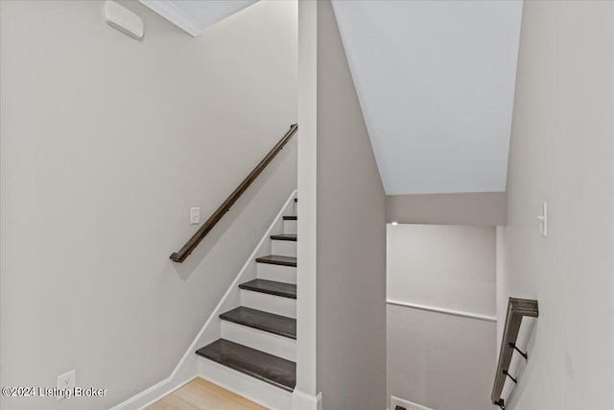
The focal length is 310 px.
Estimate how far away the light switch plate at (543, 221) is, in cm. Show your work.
Endpoints: (543, 202), (543, 236)
Physical span: about 11.8 cm
Apparent span = 236 - 202 = 34 px
Distance from the camera = focal length * physical span / apparent span = 310 * 11.8 / 34 = 107.6 cm
